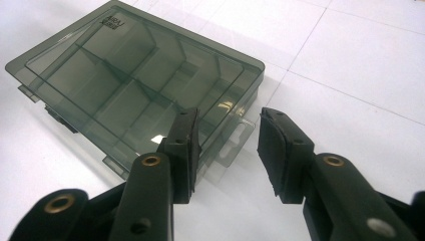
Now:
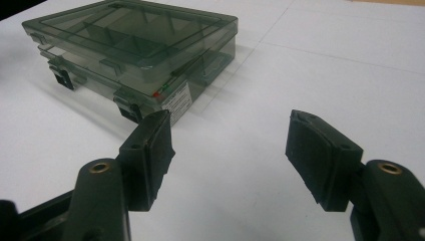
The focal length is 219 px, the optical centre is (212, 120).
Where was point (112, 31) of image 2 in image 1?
[111, 66]
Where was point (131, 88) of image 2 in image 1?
hidden
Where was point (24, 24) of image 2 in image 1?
[9, 71]
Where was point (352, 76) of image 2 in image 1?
[396, 141]
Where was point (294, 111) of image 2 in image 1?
on the gripper
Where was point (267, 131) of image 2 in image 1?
[290, 216]
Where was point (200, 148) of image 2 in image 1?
[219, 231]
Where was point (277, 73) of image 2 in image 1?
[306, 128]
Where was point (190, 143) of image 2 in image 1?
[208, 223]
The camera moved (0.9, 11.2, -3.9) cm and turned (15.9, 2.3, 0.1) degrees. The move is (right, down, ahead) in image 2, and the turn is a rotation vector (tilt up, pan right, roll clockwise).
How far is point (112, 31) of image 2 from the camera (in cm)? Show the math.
In image 1: (111, 66)
Lens distortion: small
Without the rotation = (111, 66) rotated by (-15.9, -2.3, -0.1) degrees = (103, 128)
Parallax in y = 128 - 31 = 97 px
Pixels from centre = 128 - 120 = 8 px
Depth = (focal length * move down - pixels from centre * move ahead) / parallax = (219 * 11.2 - 8 * (-3.9)) / 97 = (2452.8 - (-31.2)) / 97 = 2484 / 97 = 25.6 cm
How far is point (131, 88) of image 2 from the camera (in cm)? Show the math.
In image 1: hidden, so can't triangulate
Depth ≈ 18.0 cm
